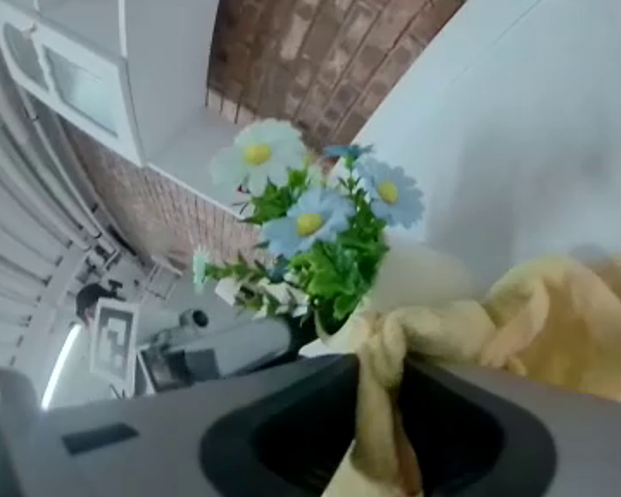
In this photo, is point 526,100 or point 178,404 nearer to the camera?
point 178,404

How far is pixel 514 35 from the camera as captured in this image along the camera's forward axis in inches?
8.97

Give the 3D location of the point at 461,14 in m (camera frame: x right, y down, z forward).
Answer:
(0.227, -0.390, 0.283)

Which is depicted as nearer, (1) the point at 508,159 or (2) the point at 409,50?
(1) the point at 508,159

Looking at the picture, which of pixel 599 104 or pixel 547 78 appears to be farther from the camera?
pixel 547 78

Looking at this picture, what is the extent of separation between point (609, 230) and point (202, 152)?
2.588ft

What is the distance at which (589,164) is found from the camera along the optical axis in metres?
0.106

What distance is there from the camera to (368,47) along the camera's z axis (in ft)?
1.539

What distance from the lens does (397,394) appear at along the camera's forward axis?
0.099 meters

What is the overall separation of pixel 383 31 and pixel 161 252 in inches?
126.92

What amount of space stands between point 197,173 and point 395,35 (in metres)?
0.572

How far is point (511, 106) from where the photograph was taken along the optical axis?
0.203m

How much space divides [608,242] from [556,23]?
0.303 m

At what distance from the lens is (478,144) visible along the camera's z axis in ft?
0.790

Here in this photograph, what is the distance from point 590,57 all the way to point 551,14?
0.156 meters

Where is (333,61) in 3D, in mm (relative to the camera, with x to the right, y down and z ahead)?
(36, -442, 531)

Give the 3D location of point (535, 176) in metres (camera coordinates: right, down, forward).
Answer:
(0.177, -0.056, 0.152)

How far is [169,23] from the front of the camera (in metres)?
0.378

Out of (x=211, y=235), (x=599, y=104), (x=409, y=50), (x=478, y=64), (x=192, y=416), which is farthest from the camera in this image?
(x=211, y=235)

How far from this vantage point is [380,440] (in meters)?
0.096

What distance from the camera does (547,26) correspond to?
0.545 ft

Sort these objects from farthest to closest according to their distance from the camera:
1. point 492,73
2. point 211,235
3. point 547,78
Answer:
1. point 211,235
2. point 492,73
3. point 547,78

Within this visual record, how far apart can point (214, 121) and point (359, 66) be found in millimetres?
443
